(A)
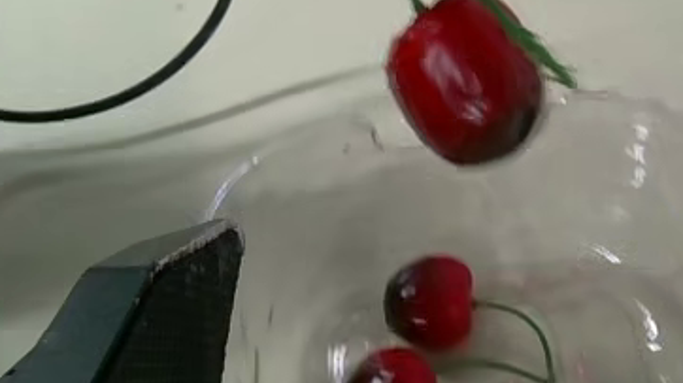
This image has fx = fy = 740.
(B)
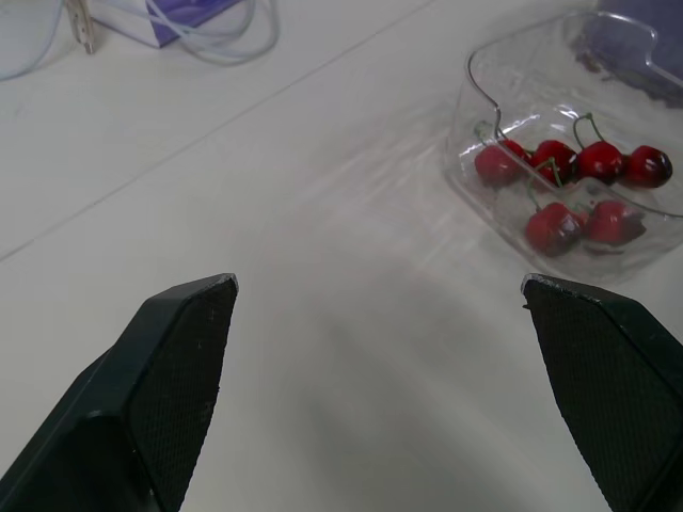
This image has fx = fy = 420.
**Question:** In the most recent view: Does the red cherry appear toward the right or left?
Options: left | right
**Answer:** right

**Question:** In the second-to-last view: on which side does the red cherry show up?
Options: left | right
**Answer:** right

